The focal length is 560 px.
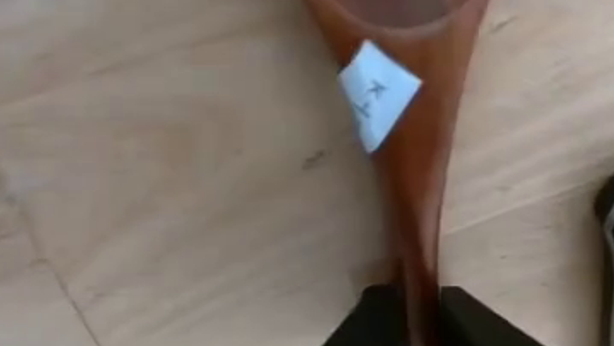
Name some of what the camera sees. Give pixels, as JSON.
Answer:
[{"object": "brown wooden spoon", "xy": [399, 5]}]

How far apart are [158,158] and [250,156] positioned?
1.1 centimetres

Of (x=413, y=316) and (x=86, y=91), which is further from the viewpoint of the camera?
(x=413, y=316)

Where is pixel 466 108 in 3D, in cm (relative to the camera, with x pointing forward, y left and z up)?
(8.2, -2.4, 1.0)

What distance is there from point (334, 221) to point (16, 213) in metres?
0.040

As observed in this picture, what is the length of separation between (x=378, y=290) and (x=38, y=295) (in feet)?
0.160

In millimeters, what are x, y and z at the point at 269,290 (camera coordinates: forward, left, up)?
(79, 5, -17)

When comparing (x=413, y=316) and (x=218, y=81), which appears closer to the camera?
(x=218, y=81)

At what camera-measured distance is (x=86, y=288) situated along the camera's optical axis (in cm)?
7.6

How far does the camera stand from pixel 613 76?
0.081 metres

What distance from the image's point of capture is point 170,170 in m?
0.071

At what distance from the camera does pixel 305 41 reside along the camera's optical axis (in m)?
0.068

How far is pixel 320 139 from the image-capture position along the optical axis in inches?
2.86

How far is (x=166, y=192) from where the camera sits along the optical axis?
2.85 inches

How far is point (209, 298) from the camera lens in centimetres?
7.8

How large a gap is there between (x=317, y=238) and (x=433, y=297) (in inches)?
1.02

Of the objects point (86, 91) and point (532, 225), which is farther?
point (532, 225)

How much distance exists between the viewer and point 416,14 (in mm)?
77
